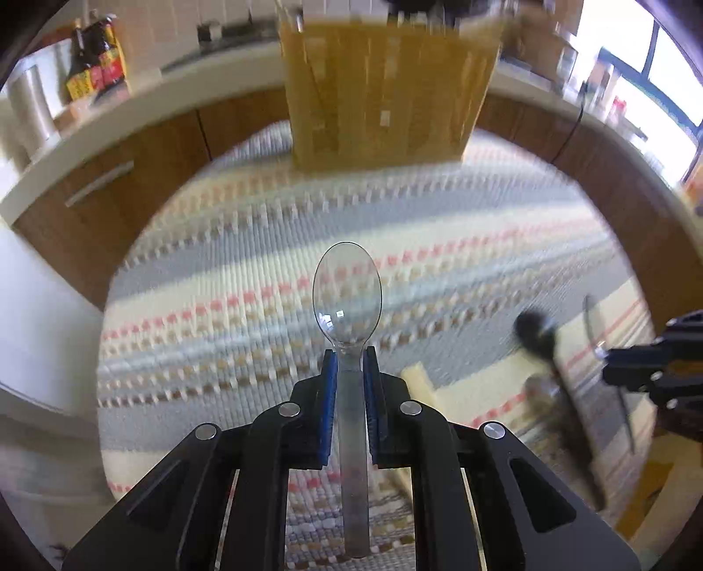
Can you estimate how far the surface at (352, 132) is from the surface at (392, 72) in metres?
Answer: 0.066
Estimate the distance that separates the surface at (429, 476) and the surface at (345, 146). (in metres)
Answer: 0.240
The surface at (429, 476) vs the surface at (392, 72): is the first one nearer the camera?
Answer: yep
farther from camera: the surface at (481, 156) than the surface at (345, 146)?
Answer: yep
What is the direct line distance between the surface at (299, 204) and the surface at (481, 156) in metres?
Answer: 0.233
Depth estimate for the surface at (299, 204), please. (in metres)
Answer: 0.219
